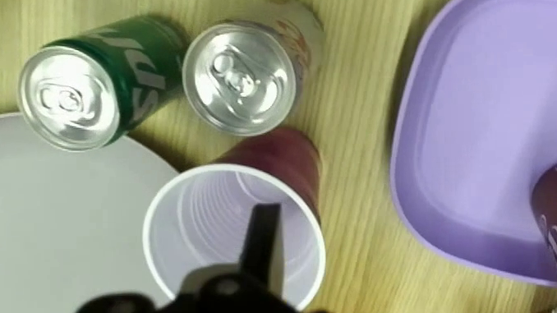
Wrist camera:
- Which of point (381, 298) and point (516, 54) is at the front, depth-wise?
- Point (516, 54)
- Are the camera and point (371, 238) separated by more than 22 centimeters? (yes/no)
- Yes
- Where along the depth axis is point (292, 189), counting from the camera?
- 28.6 centimeters
- Quick sanity check: point (62, 248) more than 70 centimeters out from the camera? (yes/no)
- No
- depth from camera for point (439, 242)
- 38.4 centimeters
- Checking: how far is point (346, 142) from point (62, 248)?
- 23.0 centimeters
- distance camera point (346, 142)
- 39.7 centimeters
